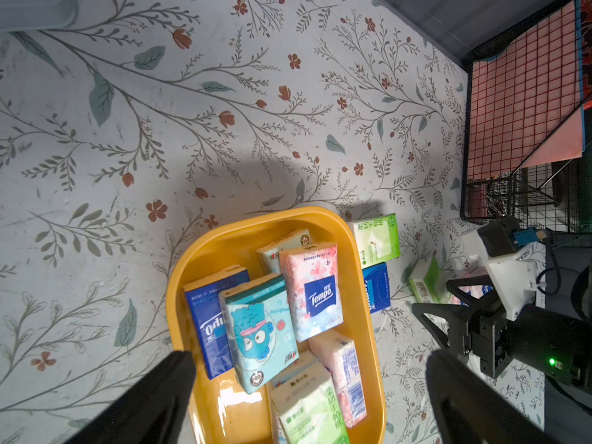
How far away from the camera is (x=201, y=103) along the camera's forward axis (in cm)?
23.5

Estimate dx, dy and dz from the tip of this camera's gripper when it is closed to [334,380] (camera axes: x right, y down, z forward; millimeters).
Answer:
(33, 88, 137)

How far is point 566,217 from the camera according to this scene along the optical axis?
44.5 centimetres

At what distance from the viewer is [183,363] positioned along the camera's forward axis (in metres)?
0.09

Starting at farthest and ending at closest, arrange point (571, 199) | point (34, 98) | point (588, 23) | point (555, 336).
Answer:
point (571, 199)
point (588, 23)
point (555, 336)
point (34, 98)

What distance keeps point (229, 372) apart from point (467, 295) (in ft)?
1.05

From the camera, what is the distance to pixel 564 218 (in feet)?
1.47

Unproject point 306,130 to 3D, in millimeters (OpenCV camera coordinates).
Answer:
(12, -98, 285)

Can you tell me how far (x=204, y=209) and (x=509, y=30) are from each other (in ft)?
1.77

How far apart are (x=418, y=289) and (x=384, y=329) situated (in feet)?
0.26

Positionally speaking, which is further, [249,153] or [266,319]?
[249,153]

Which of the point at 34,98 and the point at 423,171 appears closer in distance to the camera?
the point at 34,98

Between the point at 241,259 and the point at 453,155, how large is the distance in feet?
1.28

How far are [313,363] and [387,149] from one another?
0.881 feet

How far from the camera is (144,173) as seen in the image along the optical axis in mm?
213

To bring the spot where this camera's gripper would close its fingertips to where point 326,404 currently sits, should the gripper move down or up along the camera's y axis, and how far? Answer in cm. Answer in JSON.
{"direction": "down", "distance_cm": 9.8}

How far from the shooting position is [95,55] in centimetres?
20.1

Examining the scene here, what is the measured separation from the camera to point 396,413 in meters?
0.33

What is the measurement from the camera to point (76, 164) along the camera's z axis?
7.62 inches

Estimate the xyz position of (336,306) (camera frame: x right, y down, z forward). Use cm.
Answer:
(3.8, 7.3, 22.9)

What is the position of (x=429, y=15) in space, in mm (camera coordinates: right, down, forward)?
(218, -313, 395)

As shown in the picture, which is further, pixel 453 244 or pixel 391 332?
pixel 453 244

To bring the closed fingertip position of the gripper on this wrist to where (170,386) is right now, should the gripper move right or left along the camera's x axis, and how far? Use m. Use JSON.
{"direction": "left", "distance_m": 0.045}

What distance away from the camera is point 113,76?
0.21m

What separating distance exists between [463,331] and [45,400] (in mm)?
359

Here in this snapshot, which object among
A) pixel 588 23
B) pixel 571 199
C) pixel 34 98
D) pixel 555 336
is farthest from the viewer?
pixel 571 199

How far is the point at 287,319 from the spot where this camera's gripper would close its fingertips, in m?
0.12
